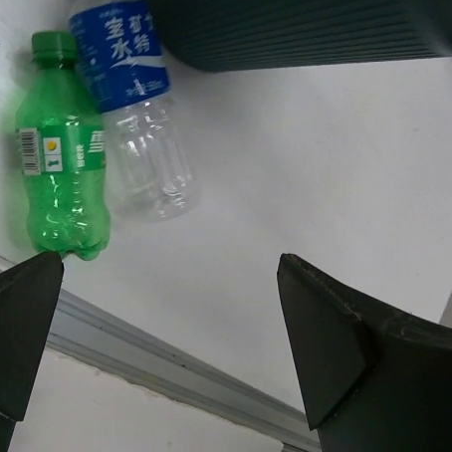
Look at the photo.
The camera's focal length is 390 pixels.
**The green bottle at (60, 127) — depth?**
26 centimeters

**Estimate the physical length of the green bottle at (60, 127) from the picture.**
15 centimeters

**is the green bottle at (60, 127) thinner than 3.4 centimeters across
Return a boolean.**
False

